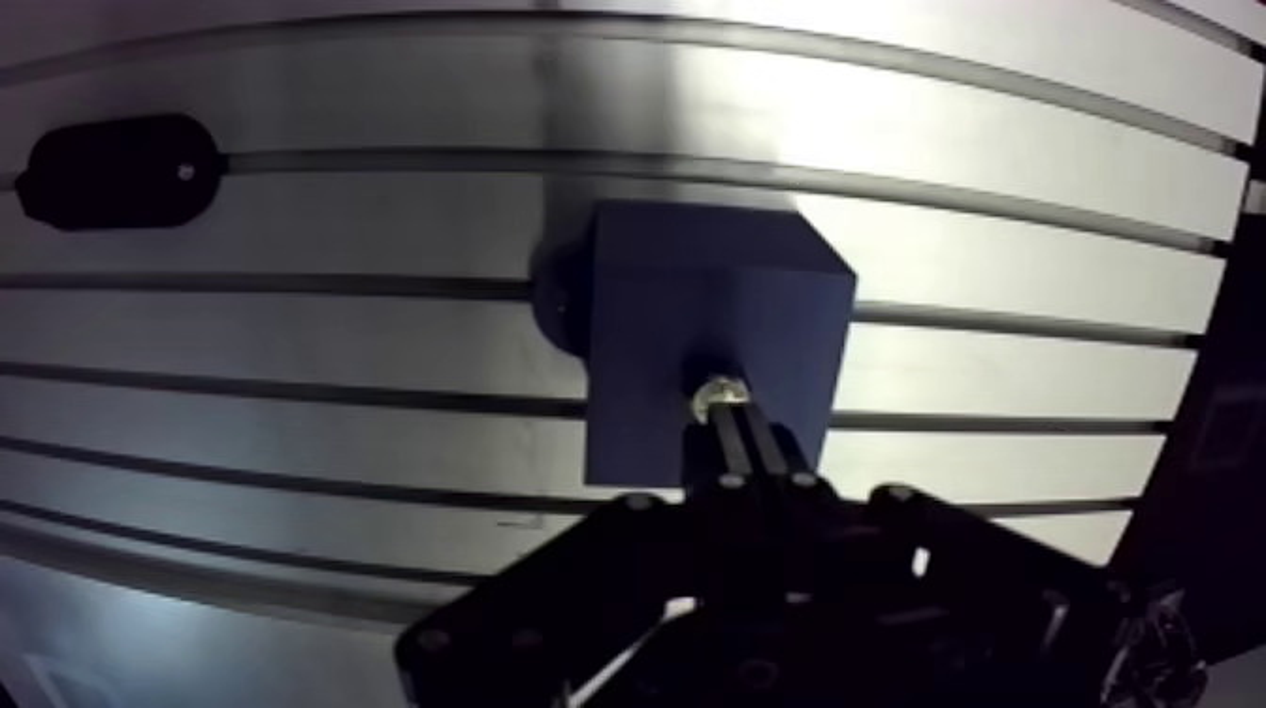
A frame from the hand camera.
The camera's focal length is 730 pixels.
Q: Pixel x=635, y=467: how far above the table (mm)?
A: It's 71mm up.
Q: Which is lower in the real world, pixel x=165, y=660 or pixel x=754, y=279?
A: Pixel x=165, y=660 is lower.
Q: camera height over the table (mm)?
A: The camera is at 254mm.
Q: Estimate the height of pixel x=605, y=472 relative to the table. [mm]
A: Its height is 71mm.
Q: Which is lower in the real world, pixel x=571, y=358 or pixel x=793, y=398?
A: It's pixel x=571, y=358.
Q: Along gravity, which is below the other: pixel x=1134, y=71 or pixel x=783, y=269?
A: Pixel x=1134, y=71 is lower.
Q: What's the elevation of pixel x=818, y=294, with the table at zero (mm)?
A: It's 69mm up.
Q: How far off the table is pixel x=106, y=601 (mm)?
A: Its height is 16mm.
